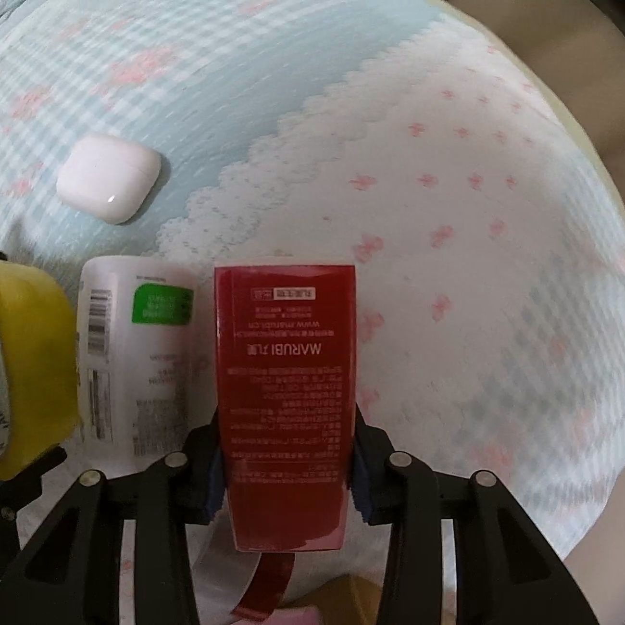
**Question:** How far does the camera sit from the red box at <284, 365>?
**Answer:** About 3.3 inches from the camera.

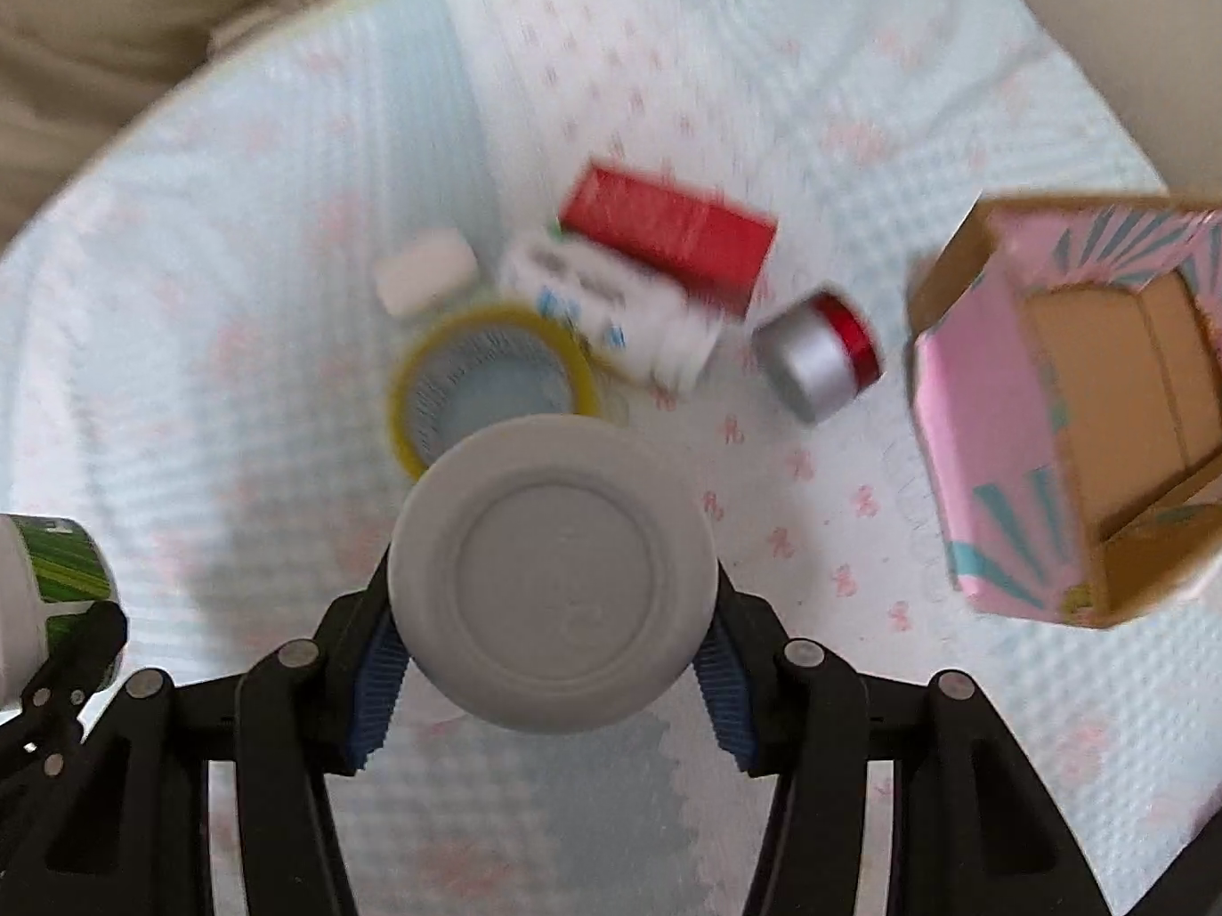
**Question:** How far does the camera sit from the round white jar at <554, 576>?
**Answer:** About 3.5 inches from the camera.

